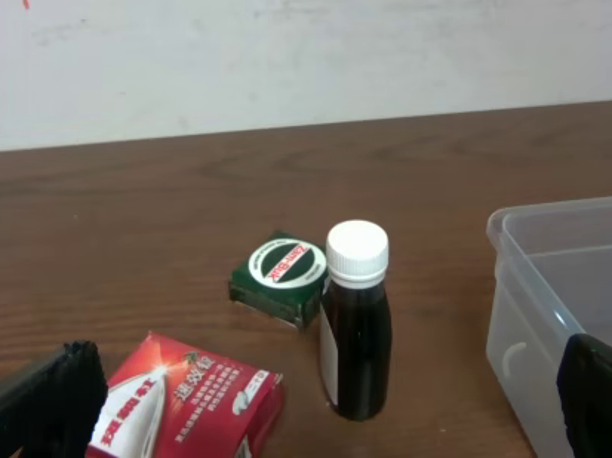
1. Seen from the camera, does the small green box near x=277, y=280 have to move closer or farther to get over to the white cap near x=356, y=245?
closer
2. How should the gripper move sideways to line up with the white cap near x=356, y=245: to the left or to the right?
right
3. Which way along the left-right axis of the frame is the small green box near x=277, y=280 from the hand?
left
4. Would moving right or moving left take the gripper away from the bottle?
left
